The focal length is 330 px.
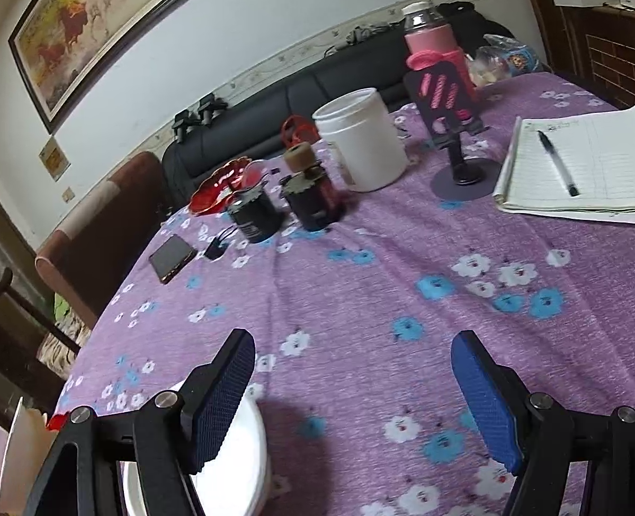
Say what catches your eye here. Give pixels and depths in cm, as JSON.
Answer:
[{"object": "tub", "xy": [363, 141], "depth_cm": 34.2}, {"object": "notebook", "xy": [595, 161], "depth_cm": 21.0}]

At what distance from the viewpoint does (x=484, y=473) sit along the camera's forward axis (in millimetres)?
123

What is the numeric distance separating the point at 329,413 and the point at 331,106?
0.342 m

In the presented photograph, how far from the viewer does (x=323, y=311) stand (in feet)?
0.884

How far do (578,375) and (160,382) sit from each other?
36.3cm

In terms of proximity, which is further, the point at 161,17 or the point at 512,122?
the point at 161,17

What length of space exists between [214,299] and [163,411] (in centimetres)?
30.6

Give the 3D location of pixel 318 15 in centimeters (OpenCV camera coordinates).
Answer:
(-3.1, -116.8, 125.3)

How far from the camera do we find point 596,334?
0.447 ft

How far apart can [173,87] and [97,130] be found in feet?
2.302

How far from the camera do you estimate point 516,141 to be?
29.3 cm

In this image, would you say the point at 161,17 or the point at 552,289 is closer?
the point at 552,289

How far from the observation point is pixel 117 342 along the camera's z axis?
0.412 metres

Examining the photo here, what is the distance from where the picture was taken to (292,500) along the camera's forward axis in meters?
0.159

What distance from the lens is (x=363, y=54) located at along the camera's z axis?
1199mm

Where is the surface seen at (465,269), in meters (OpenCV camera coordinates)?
(0.111, 0.009, 0.228)

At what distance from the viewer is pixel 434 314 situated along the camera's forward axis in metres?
0.213

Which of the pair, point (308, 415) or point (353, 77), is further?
point (353, 77)
